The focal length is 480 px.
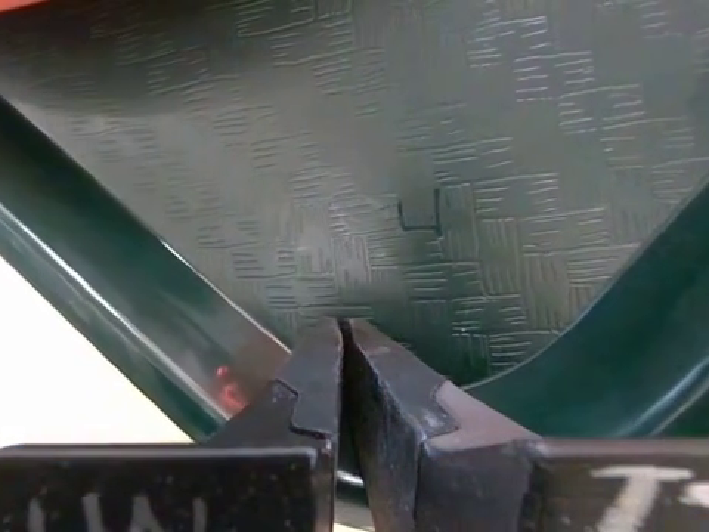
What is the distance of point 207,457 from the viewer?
0.03 meters

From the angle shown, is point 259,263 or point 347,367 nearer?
point 347,367

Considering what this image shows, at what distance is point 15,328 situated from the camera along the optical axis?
0.14 m

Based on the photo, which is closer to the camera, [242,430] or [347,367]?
[242,430]

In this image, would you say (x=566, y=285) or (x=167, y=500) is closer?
(x=167, y=500)

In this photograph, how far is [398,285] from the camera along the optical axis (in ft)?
0.42

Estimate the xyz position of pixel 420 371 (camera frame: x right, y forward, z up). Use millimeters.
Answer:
(10, 79, -17)

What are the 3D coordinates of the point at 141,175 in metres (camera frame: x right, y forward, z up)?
(-0.065, 0.139, 0.027)

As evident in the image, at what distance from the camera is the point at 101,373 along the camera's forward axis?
5.61 inches

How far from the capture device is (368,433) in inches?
3.32

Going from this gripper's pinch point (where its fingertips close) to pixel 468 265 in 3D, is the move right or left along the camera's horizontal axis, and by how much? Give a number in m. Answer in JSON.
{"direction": "right", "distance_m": 0.029}

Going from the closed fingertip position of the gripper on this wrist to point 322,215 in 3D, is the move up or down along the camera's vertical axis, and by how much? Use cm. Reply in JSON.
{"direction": "up", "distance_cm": 3.2}

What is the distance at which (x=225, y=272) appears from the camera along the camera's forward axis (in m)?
0.14

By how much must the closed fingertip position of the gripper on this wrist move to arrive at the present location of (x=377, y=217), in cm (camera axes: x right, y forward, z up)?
(0.6, 2.0, 3.1)

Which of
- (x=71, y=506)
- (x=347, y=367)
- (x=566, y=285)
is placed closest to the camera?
(x=71, y=506)

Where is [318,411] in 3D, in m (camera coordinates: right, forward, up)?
(-0.005, 0.065, -0.020)

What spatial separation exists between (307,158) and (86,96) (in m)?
0.07

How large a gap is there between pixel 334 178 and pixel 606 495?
10.6 cm

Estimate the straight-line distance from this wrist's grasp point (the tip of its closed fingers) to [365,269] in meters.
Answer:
0.03

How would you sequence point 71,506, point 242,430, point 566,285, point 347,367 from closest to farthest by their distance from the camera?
point 71,506, point 242,430, point 347,367, point 566,285

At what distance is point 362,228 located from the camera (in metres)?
0.13

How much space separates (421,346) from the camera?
12.7 centimetres

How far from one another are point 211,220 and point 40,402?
8.3cm

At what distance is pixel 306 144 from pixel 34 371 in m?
0.11

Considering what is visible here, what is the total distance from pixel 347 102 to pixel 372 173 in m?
0.02

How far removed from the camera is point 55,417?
140mm

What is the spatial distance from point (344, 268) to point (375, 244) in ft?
0.03
